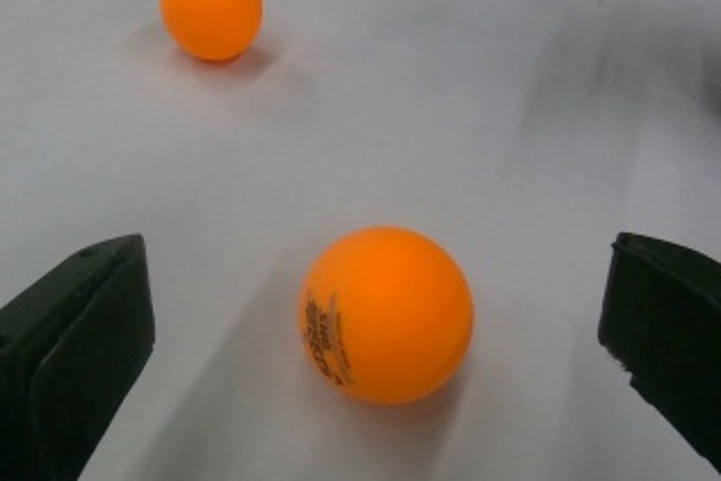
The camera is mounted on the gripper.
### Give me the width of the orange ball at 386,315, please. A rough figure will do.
around 4 centimetres

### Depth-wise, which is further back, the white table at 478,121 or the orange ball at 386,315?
the white table

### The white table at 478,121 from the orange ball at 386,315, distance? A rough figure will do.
around 13 centimetres

